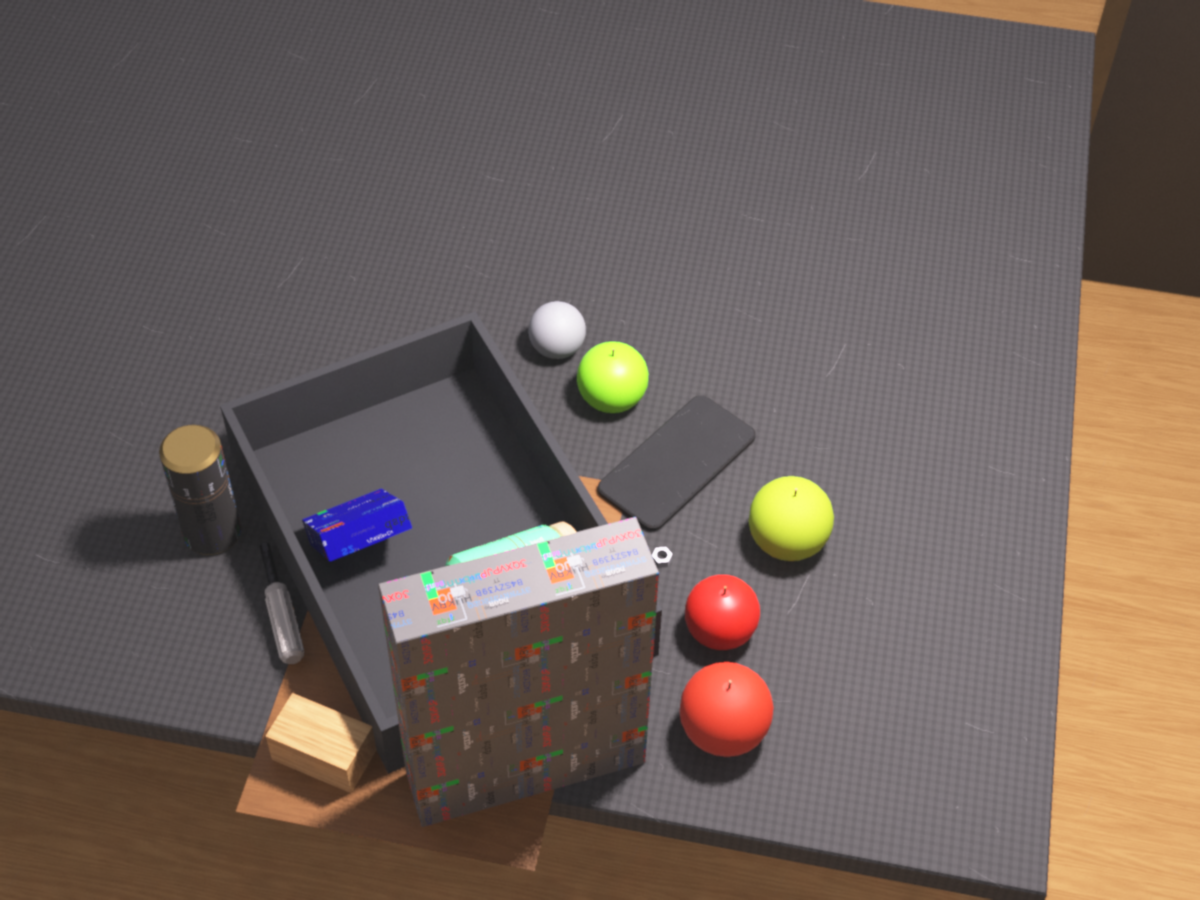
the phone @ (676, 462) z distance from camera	175 centimetres.
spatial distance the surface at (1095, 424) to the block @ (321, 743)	142 centimetres.
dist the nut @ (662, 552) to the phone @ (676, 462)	10 centimetres.
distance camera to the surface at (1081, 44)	214 centimetres.
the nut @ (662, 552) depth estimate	169 centimetres.
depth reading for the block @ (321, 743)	152 centimetres.
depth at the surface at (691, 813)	154 centimetres.
